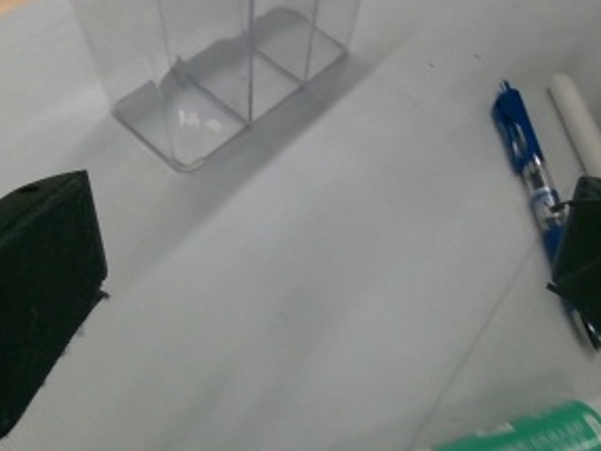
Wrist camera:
Find the distance between the surface at <9, 142> and the blue pen at <526, 169>. Answer in a sentence.
=> Going straight from the surface at <9, 142> to the blue pen at <526, 169> covers 9.7 inches.
Depth reading at the surface at <142, 441>? Answer in a sentence.
=> Relative to the camera, the surface at <142, 441> sits at a depth of 6.0 inches.
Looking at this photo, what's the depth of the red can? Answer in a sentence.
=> I can't answer that: there isn't a red can in the photo.
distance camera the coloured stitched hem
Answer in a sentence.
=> This image doesn't seem to have a coloured stitched hem in it.
the depth at the surface at <167, 232>? Answer in a sentence.
=> The z-distance from the camera to the surface at <167, 232> is 7.7 inches.
